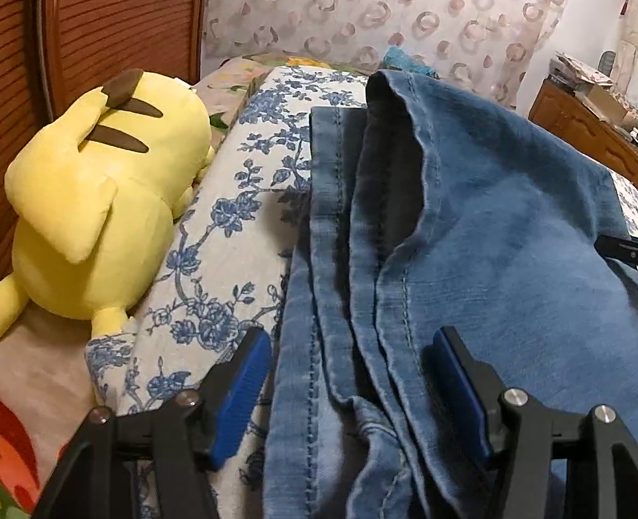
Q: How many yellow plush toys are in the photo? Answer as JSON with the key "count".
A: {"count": 1}
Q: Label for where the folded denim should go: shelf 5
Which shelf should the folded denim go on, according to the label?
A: Shelf 5
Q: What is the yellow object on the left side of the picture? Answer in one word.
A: Plush
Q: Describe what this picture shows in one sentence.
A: Black grippers with blue pads reach toward folded blue denim on a bed with floral fabric, with a yellow plush toy lying to the left.
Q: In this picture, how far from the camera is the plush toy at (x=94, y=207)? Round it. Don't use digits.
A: Twenty-seven centimetres.
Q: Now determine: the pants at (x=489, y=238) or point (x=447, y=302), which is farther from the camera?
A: The pants at (x=489, y=238).
